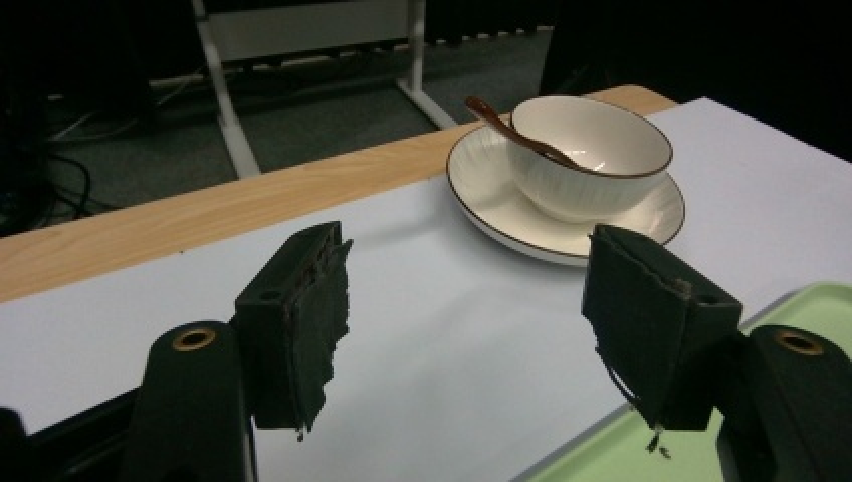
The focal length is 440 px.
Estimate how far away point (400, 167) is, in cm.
42.9
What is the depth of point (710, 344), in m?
0.072
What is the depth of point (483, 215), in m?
0.336
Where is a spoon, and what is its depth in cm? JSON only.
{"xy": [487, 109], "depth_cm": 22.1}
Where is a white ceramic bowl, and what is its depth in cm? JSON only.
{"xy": [615, 145], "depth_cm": 34.3}
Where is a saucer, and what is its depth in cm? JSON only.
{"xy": [481, 163], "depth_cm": 37.8}
